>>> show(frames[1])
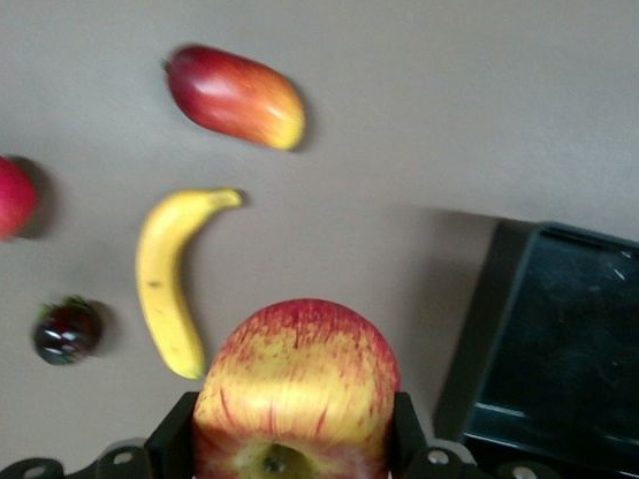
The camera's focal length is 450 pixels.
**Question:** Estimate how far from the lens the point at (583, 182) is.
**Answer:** 39.3 cm.

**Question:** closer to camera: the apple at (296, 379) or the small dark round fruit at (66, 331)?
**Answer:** The apple.

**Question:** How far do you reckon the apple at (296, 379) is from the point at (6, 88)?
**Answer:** 44.7 cm.

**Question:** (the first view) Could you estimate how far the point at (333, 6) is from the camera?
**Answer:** 38.4 cm.

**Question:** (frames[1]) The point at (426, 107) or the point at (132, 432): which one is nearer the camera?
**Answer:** The point at (426, 107).

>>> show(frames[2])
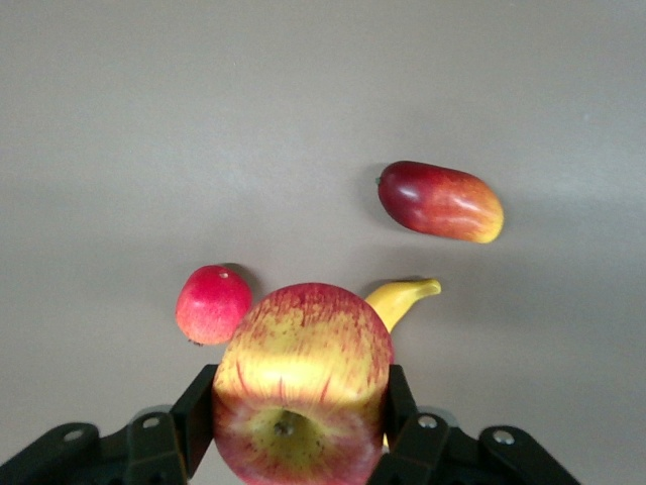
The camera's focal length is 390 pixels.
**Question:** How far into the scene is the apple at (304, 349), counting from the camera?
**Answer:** 12.8 cm.

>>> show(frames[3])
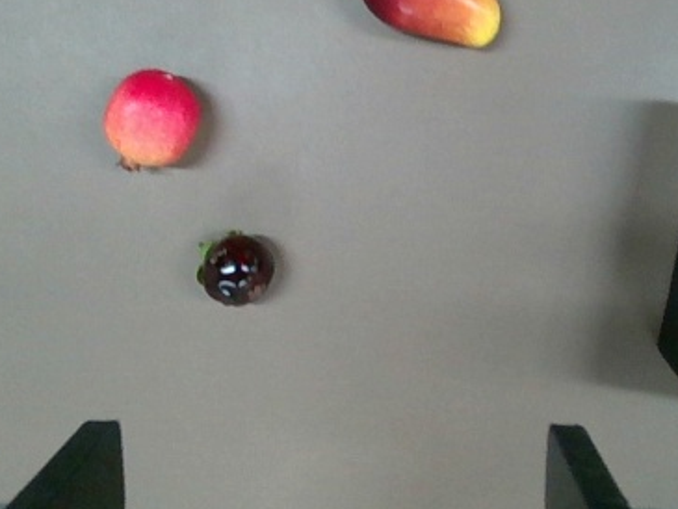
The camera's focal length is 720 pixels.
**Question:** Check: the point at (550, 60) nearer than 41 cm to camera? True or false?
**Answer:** False.

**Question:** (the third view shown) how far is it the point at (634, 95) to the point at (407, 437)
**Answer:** 36.1 cm.

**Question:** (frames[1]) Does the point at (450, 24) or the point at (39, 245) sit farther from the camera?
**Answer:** The point at (39, 245).

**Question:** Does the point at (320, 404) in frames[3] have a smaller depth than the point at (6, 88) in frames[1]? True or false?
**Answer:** False.

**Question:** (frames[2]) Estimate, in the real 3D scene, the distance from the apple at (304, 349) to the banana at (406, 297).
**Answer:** 27.6 cm.

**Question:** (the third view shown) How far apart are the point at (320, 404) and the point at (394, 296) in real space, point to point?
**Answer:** 12.1 cm.

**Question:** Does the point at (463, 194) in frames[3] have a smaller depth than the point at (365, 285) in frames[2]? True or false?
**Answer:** False.

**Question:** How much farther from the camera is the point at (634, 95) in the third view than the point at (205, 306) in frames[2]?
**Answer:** 21.8 cm.

